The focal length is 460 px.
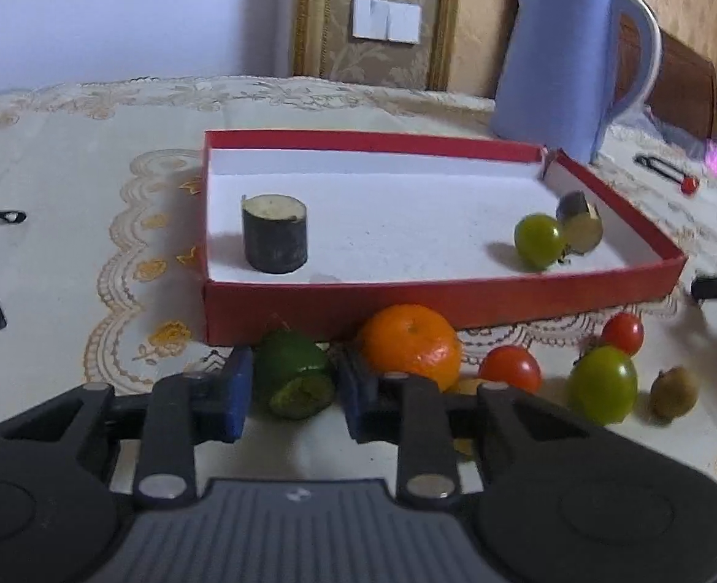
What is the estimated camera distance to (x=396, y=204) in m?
0.315

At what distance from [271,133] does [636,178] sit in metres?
0.474

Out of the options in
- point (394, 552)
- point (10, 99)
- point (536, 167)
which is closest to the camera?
point (394, 552)

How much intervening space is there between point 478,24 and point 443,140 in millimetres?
886

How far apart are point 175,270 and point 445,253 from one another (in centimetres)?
15.6

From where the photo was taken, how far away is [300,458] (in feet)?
0.495

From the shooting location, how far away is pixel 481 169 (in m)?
0.378

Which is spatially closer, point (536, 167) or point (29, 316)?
point (29, 316)

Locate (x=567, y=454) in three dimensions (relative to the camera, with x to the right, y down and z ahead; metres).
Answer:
(0.036, 0.028, 0.070)

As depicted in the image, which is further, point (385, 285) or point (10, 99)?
point (10, 99)

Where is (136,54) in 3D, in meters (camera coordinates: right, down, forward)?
(-0.429, -0.463, 0.734)

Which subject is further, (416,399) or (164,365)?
(164,365)

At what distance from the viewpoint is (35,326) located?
0.171 meters

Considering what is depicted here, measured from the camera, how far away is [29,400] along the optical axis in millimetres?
141

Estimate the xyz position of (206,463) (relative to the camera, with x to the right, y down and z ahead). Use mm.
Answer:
(-50, 60, 141)

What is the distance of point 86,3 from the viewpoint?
0.624 m

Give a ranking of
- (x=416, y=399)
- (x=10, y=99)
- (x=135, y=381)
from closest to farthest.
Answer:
(x=416, y=399) < (x=135, y=381) < (x=10, y=99)

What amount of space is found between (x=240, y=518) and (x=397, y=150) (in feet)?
1.075

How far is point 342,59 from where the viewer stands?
33.99 inches

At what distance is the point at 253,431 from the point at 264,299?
50 mm

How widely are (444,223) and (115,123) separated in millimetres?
340

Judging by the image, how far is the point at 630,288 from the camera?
0.244 meters

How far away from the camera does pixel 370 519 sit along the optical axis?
0.058 meters
